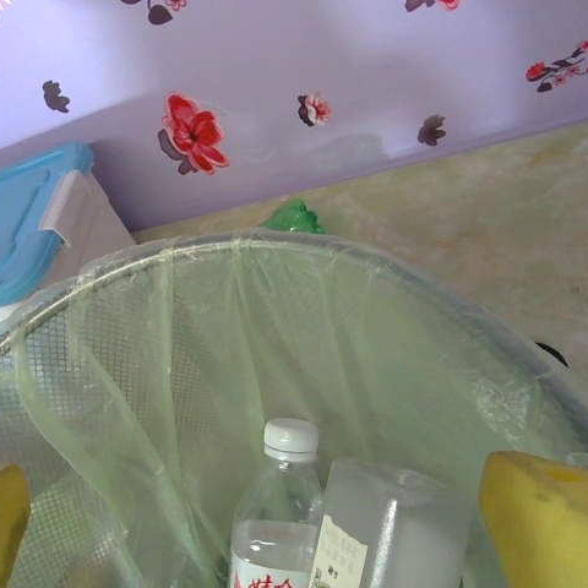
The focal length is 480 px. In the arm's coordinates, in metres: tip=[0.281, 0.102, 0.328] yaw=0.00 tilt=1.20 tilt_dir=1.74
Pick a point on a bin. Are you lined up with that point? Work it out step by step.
Bin: pixel (217, 251)
Where the gripper would land if lowered straight down: below the picture
Offset right in the picture ≈ -0.027 m
Offset up in the picture ≈ 0.109 m
Picture right, in the arm's axes = (cos(yaw), sin(yaw)) = (cos(0.00), sin(0.00)) = (1.000, 0.000)
Picture up, in the arm's axes = (-sin(yaw), cos(yaw)) = (0.000, 1.000)
Move = offset right × picture right + offset up × picture up = -0.027 × (1.000, 0.000) + 0.109 × (0.000, 1.000) = (-0.027, 0.109) m
New position = tip + move = (0.281, 0.102) + (-0.027, 0.109) = (0.254, 0.211) m
Length of the move = √((-0.027)² + 0.109²) = 0.112 m
Lined up (within 0.02 m)? 0.112 ≥ 0.02, so no
